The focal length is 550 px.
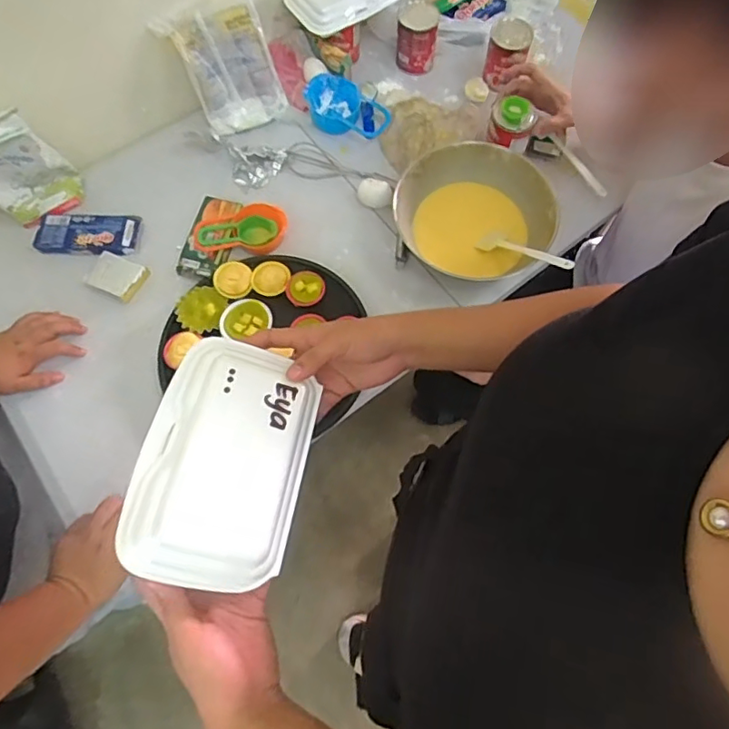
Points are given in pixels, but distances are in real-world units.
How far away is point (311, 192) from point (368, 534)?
0.798 metres

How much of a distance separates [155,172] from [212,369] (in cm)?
54.8

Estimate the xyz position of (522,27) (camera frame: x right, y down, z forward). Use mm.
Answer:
(248, -530, 804)

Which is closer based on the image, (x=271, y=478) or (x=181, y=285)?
(x=271, y=478)

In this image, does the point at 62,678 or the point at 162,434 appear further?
the point at 62,678

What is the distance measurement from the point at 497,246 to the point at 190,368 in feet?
1.618

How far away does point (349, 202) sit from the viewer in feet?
2.807

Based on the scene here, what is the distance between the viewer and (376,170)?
34.10 inches

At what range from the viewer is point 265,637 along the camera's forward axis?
0.456 m

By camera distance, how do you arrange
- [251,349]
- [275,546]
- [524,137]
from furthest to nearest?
[524,137] > [251,349] > [275,546]

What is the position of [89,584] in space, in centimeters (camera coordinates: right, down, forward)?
(-30.3, 24.0, 67.2)

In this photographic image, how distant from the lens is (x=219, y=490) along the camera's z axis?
1.375 ft

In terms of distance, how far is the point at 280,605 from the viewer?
1.310m

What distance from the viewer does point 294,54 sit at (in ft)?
2.897

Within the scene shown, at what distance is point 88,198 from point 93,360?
25.6 centimetres

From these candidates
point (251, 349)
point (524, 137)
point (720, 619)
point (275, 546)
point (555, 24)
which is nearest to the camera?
point (720, 619)

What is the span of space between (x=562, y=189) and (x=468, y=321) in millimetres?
492

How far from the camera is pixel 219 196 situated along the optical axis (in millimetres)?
857

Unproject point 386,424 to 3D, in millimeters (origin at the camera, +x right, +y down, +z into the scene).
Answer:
(57, 140, 1365)

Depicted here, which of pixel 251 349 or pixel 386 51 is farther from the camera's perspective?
pixel 386 51

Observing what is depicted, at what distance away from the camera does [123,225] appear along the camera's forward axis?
2.697 feet

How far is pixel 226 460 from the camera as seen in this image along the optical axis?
427 mm

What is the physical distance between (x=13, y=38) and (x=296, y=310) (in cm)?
52.5
